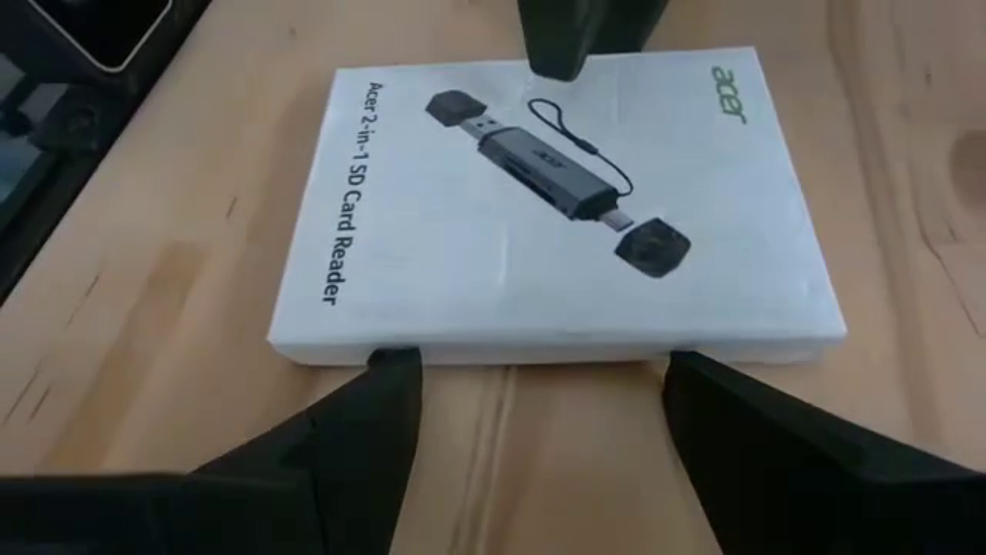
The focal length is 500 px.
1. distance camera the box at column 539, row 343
About 10.1 cm
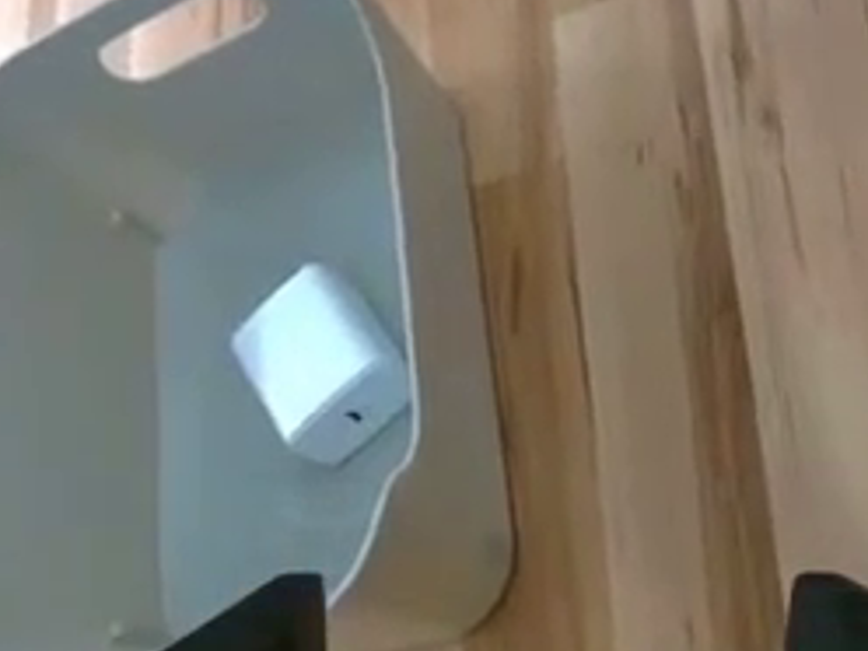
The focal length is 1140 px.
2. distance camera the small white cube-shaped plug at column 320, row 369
About 32.7 cm
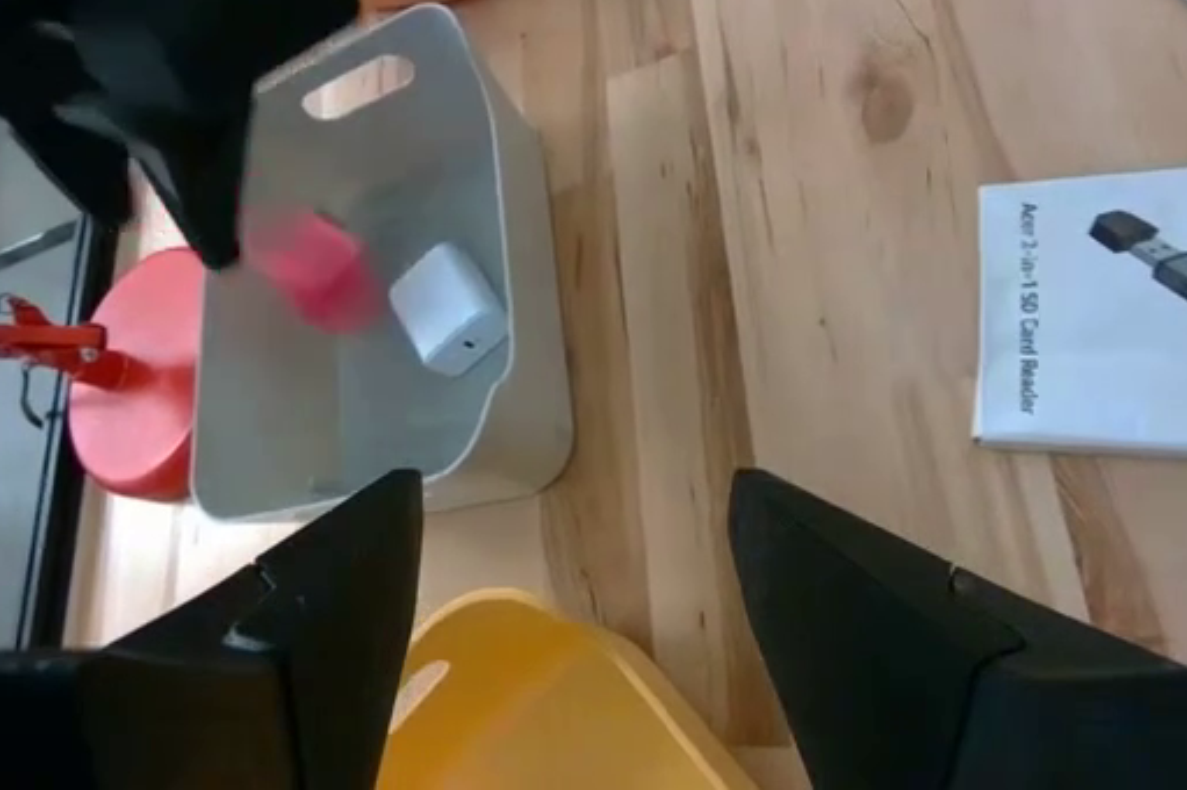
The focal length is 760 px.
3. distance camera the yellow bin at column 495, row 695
About 27.5 cm
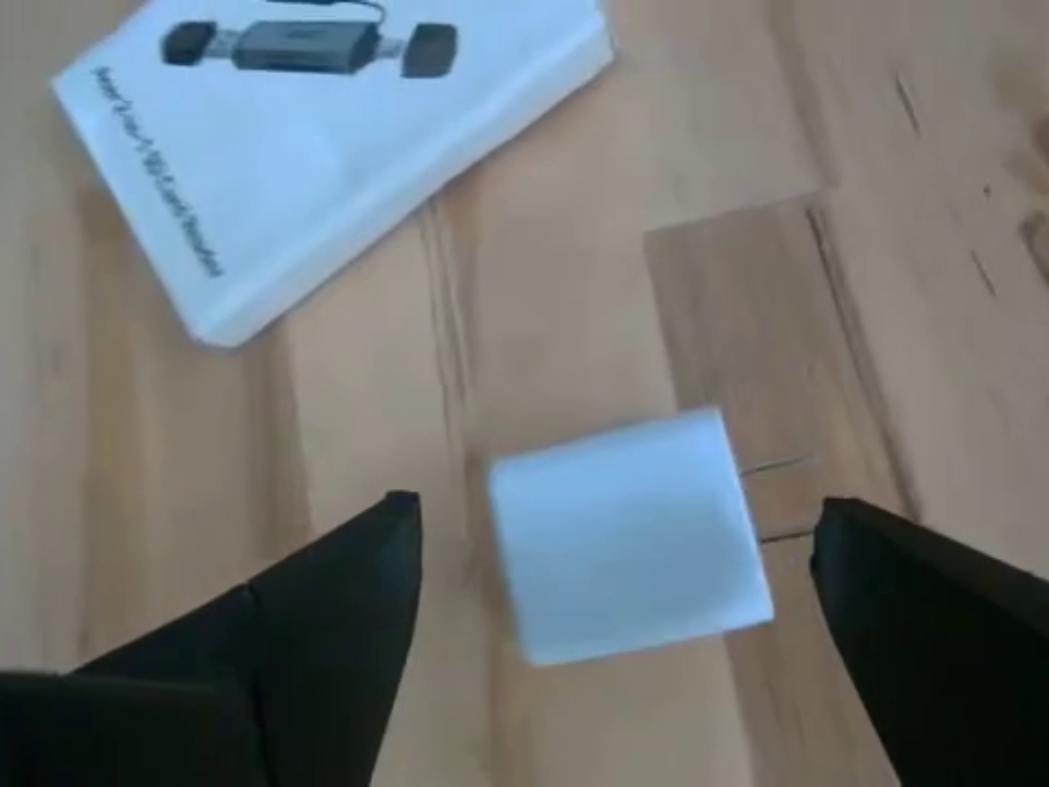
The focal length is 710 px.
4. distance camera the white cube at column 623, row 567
About 12.3 cm
